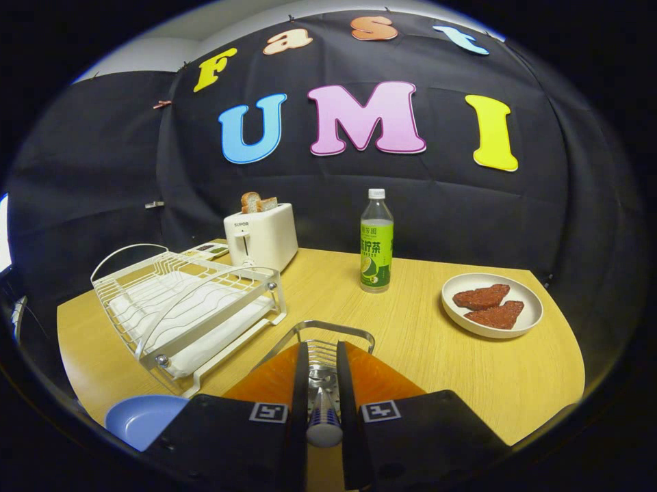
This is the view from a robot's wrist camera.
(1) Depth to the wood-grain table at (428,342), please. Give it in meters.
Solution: 0.264
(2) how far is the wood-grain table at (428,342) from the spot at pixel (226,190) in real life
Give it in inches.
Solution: 34.2
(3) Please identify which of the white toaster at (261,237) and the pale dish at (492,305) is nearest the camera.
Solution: pale dish
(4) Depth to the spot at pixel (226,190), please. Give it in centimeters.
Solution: 80.0
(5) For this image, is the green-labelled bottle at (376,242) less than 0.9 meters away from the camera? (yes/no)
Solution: Yes
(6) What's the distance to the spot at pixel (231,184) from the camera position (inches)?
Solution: 30.9
